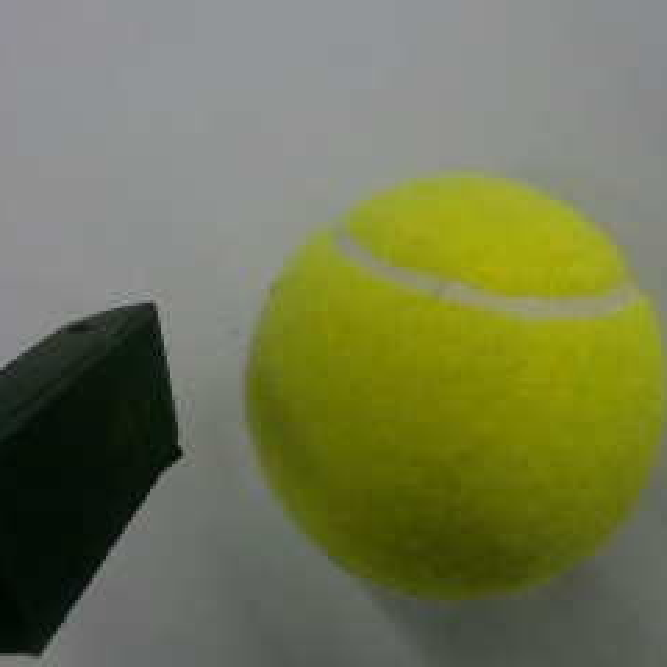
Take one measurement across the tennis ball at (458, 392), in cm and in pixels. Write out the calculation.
Physical span ≈ 5.7 cm
Edge pixels: (343, 219), (572, 563)
Apparent span = sqrt((572 - 343)^2 + (563 - 219)^2) = 413 px
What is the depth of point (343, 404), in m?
0.074
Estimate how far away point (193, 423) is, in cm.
13.9
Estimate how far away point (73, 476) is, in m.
0.067
